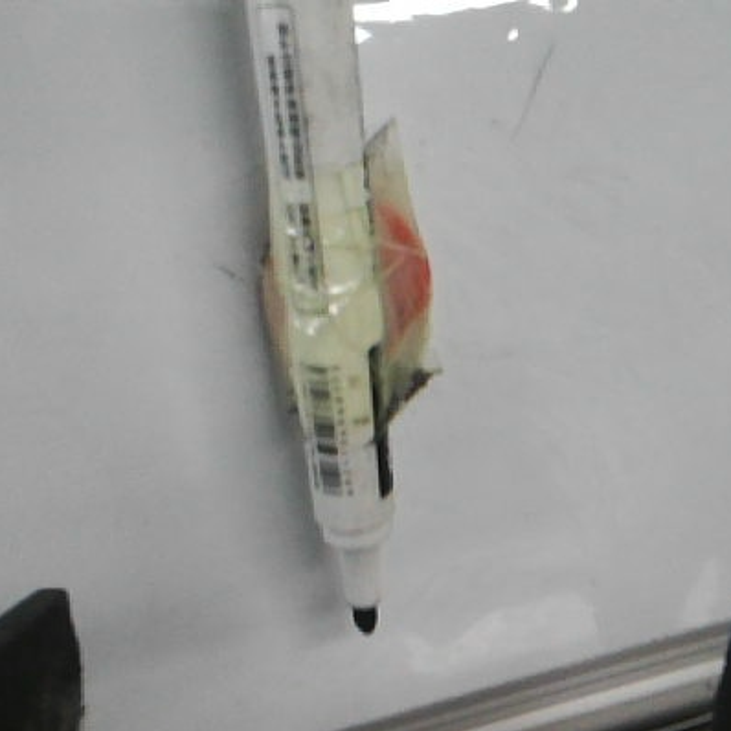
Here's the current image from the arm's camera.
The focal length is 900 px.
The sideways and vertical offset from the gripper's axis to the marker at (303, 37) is 13 mm to the left and 75 mm up.
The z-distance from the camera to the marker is 127 mm.
